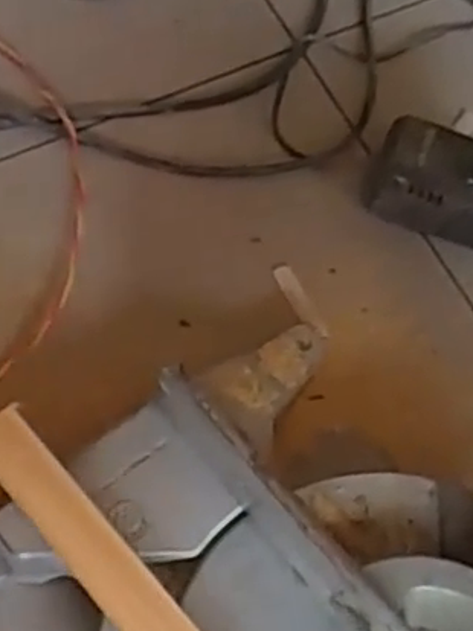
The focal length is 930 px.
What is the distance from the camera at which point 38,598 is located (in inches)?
21.92

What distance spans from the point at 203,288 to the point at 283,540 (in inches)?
8.42

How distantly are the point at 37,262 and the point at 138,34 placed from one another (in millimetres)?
213

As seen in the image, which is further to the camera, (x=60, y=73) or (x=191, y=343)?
(x=60, y=73)

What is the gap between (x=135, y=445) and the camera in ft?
1.762

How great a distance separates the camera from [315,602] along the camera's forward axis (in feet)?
1.667

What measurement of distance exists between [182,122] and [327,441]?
0.892 ft

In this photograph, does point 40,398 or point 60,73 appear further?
point 60,73

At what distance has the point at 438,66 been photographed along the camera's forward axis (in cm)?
76.1

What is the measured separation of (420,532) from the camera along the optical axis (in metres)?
0.535

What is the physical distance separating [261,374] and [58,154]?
235 mm

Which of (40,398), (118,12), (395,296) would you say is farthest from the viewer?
(118,12)

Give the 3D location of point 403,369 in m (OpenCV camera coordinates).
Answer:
(0.114, 0.039, 0.658)

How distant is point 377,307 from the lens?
679 mm

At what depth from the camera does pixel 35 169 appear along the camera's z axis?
2.278 ft

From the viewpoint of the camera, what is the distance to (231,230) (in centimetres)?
69.1

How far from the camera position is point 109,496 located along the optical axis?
20.49 inches

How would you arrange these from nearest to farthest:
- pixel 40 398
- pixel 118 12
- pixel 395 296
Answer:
pixel 40 398 < pixel 395 296 < pixel 118 12

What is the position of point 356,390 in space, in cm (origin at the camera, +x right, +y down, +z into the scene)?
(8.1, 5.3, 64.8)

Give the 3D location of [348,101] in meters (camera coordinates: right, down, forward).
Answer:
(0.084, -0.163, 0.747)

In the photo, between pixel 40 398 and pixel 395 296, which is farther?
pixel 395 296

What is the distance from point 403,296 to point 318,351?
0.087 meters

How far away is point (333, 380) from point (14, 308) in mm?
227
